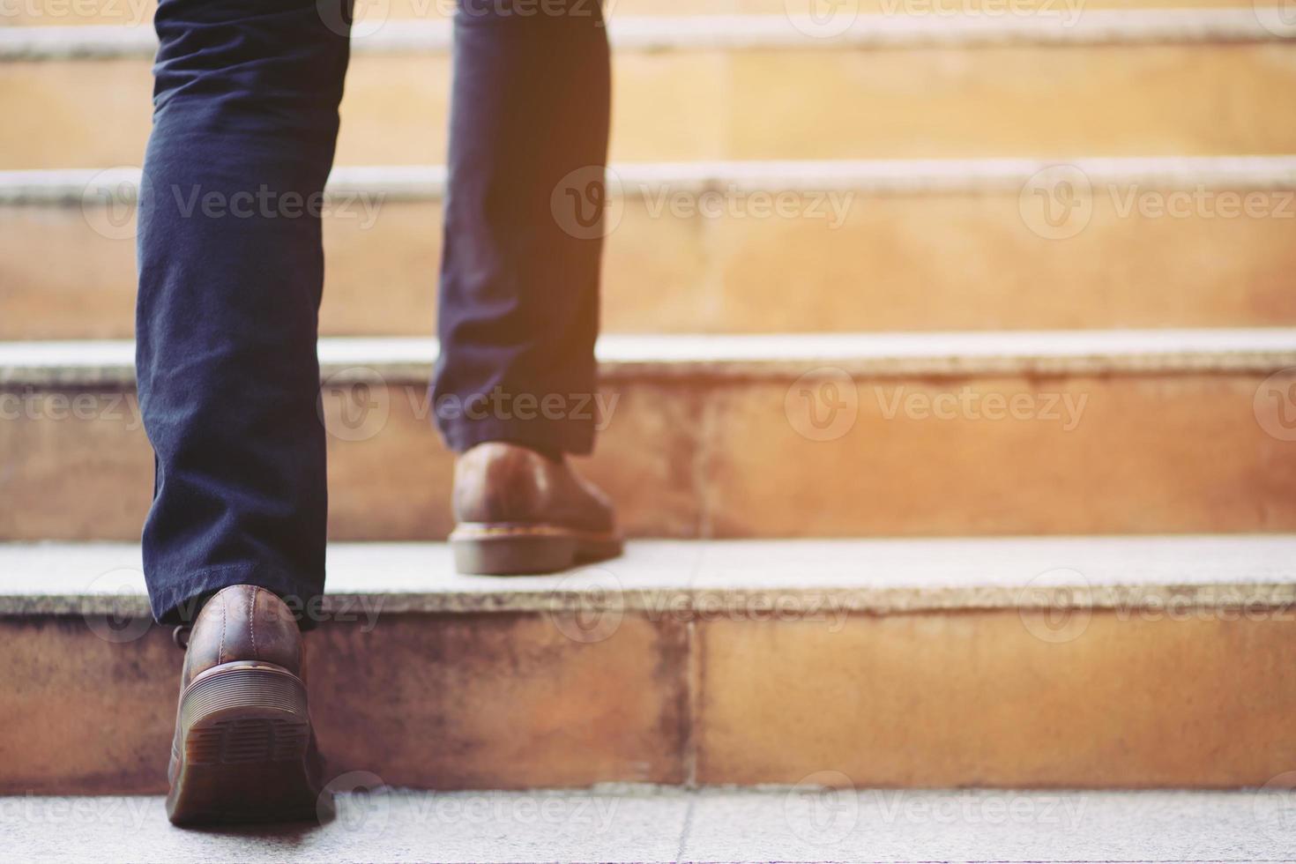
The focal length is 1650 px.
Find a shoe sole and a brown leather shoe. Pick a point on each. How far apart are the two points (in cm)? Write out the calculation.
Shoe sole: pixel (526, 548), depth ≈ 130.2 cm
Brown leather shoe: pixel (244, 718), depth ≈ 105.2 cm
Gap in the image plane ≈ 18.6 cm
Depth gap = 130.2 - 105.2 = 25.0 cm
Total distance = √(gap in the image plane² + depth gap²) = √(18.6² + 25.0²) = 31.2 cm
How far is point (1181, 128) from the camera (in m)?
1.784
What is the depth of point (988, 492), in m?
1.475
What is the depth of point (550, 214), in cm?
133.6
